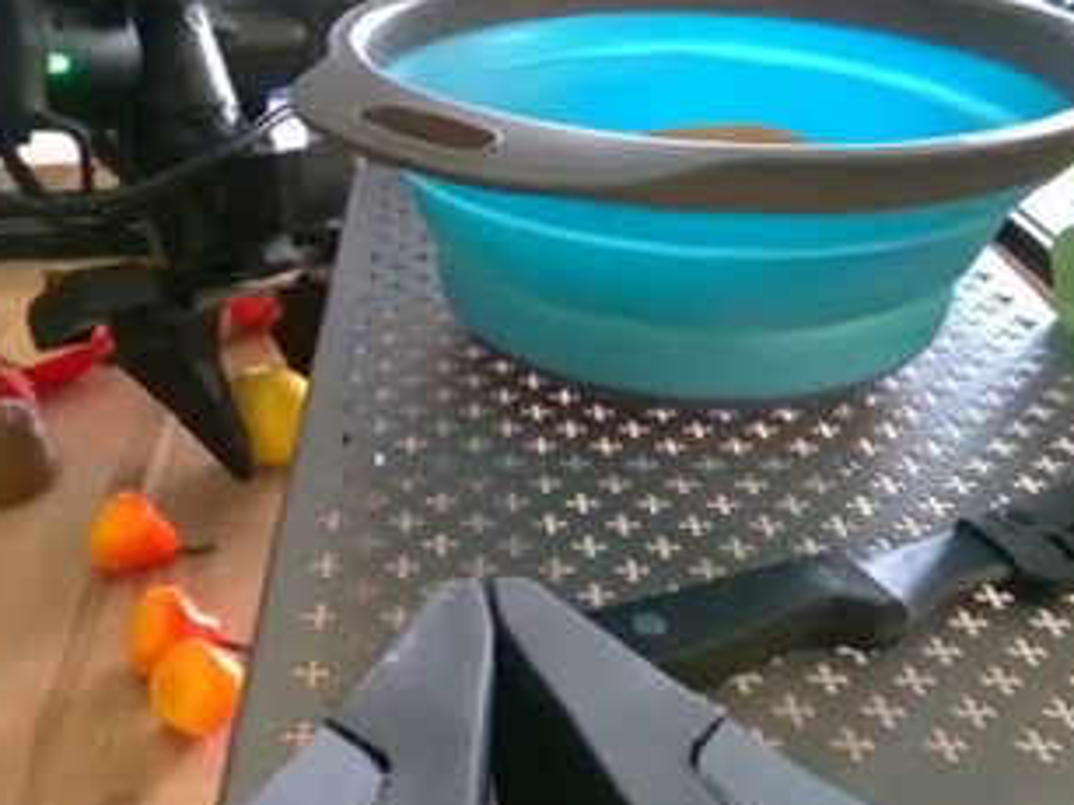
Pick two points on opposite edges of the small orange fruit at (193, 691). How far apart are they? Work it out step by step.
Real size ≈ 3.0 cm
Edges: (180, 733), (210, 643)
Apparent size = √((210 − 180)² + (733 − 643)²) = 95 px
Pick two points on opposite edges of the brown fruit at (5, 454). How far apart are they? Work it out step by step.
Real size ≈ 4.6 cm
Edges: (5, 400), (5, 505)
Apparent size = 505 − 400 = 105 px
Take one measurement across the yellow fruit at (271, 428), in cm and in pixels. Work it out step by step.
Real size ≈ 4.5 cm
Edges: (271, 365), (271, 467)
Apparent size = 467 − 365 = 102 px
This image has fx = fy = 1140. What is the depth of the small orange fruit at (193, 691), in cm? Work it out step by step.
Distance from the camera = focal length × real size ÷ apparent size = 1140 × 3.0 ÷ 95 = 36.0 cm
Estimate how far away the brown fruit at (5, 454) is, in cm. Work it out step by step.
Distance from the camera = focal length × real size ÷ apparent size = 1140 × 4.6 ÷ 105 = 49.9 cm
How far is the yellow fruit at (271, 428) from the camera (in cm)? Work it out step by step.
Distance from the camera = focal length × real size ÷ apparent size = 1140 × 4.5 ÷ 102 = 50.3 cm
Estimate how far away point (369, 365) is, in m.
0.31
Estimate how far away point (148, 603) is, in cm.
40.3
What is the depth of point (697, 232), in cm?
23.3
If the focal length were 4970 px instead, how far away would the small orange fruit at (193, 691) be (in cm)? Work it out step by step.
Distance from the camera = focal length × real size ÷ apparent size = 4970 × 3.0 ÷ 95 = 156.9 cm
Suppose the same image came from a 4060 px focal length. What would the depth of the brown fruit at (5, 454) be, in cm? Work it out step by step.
Distance from the camera = focal length × real size ÷ apparent size = 4060 × 4.6 ÷ 105 = 177.9 cm
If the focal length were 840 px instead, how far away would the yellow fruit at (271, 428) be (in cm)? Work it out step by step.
Distance from the camera = focal length × real size ÷ apparent size = 840 × 4.5 ÷ 102 = 37.1 cm
